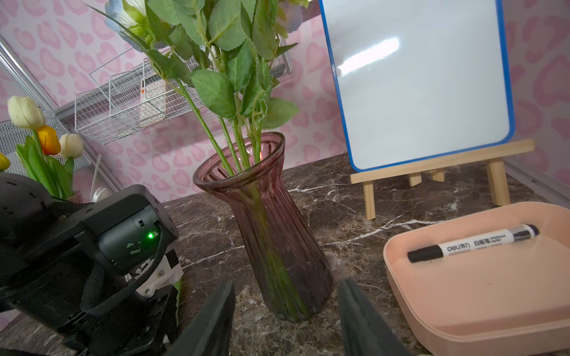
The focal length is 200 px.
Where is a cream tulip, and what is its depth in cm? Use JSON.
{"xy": [70, 141], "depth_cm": 36.5}
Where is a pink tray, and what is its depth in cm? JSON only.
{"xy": [484, 302], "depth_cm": 21.2}
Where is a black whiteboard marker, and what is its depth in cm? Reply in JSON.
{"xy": [505, 236], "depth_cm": 24.4}
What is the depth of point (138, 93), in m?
0.609
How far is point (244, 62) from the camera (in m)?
0.193
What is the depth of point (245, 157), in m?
0.219
